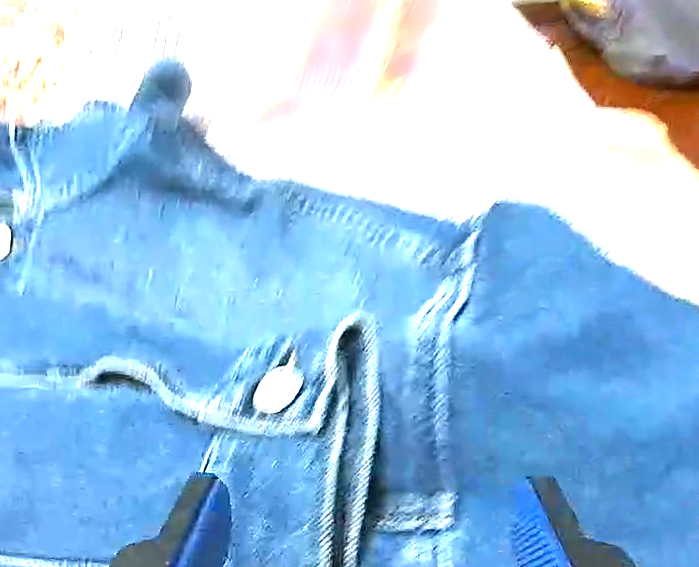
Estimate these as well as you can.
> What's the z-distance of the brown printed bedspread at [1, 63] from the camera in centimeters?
56.7 centimeters
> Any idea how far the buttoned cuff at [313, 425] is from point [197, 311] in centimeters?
10.0 centimeters
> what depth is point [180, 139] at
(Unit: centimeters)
31.3 centimeters
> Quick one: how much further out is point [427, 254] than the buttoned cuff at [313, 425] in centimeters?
6.5 centimeters
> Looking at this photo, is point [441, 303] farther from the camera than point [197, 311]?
no
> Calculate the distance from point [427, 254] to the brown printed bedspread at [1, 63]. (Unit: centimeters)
56.1 centimeters
